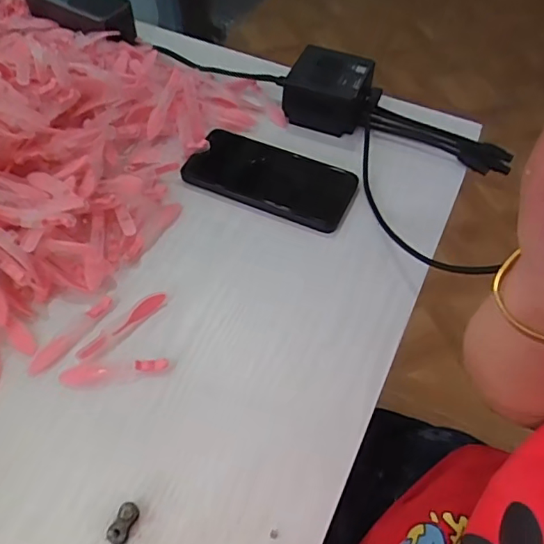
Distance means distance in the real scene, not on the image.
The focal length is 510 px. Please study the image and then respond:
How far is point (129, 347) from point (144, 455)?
83 mm

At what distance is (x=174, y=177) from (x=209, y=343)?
0.180m

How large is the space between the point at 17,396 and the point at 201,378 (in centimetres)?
13.1

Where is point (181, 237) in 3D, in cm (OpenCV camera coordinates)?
(-8.1, -3.1, 45.4)

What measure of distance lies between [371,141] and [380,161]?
3.0 cm

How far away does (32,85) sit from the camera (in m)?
0.465

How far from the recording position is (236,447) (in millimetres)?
331

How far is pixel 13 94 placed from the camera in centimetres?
44.4

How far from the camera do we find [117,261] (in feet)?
1.403

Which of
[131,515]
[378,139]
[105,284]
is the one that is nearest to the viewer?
[131,515]

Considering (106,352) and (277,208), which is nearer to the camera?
(106,352)

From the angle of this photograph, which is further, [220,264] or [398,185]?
[398,185]

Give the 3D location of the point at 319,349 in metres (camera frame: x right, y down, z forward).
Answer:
(0.037, 0.060, 0.391)

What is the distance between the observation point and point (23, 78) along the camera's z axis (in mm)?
461

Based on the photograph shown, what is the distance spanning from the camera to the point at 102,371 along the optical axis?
14.33 inches

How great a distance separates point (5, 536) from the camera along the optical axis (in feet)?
1.018

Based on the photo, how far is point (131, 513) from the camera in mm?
307

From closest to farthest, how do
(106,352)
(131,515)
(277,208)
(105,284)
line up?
(131,515)
(106,352)
(105,284)
(277,208)

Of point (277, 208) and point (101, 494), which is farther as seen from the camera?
point (277, 208)

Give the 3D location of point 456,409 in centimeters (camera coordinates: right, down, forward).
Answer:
(40.9, 30.5, 112.8)

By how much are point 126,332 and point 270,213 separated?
16.7cm

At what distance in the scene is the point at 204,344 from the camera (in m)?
0.388

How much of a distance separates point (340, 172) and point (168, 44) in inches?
12.66
